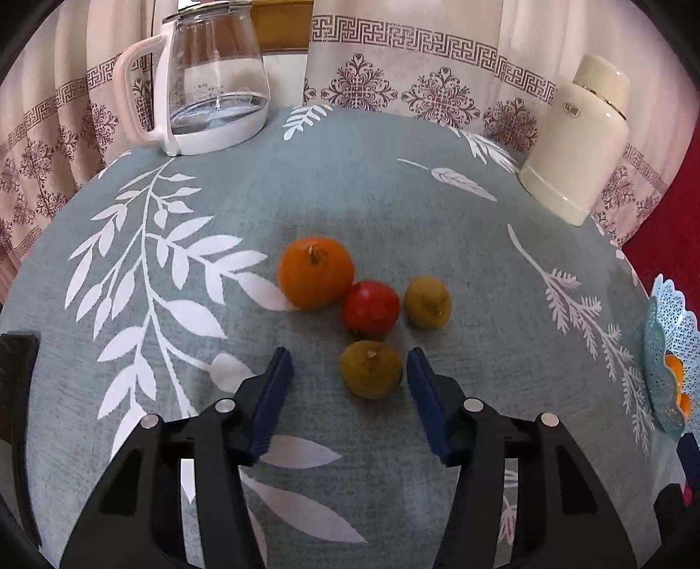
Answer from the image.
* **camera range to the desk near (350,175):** 0.229 m
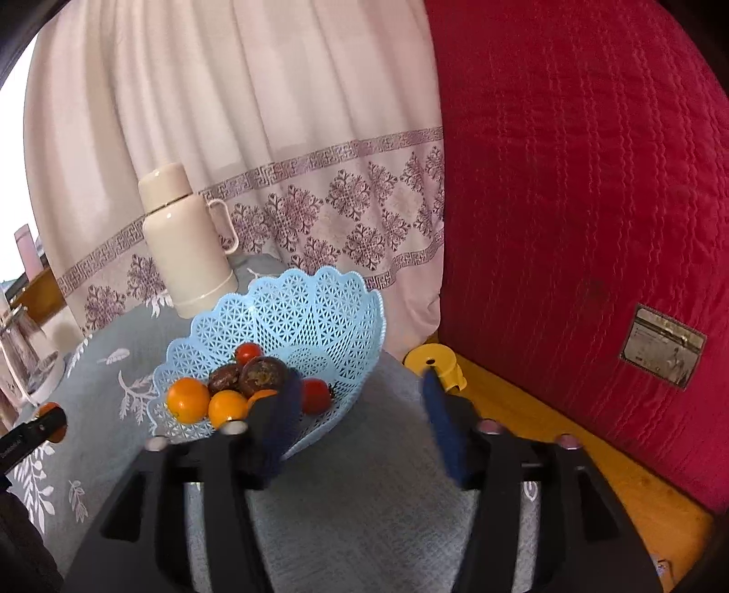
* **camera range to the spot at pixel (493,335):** 0.967 m
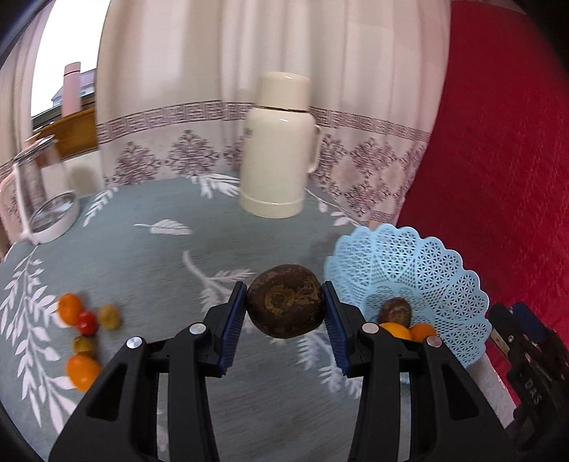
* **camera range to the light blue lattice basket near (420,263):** 0.265 m
